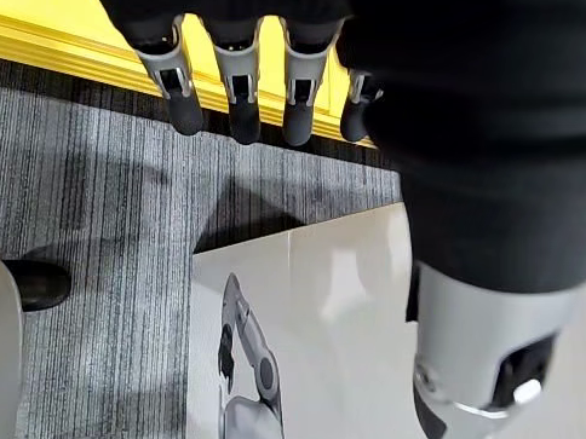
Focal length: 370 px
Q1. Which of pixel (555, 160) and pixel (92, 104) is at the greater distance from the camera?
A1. pixel (92, 104)

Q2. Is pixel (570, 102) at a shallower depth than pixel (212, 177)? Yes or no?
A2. yes

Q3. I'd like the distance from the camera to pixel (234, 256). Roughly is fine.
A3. 16 inches

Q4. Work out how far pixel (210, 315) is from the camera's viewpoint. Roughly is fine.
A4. 18 inches

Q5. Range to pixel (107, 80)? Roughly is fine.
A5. 16 inches

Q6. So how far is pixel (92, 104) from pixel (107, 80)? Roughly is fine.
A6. 6 inches

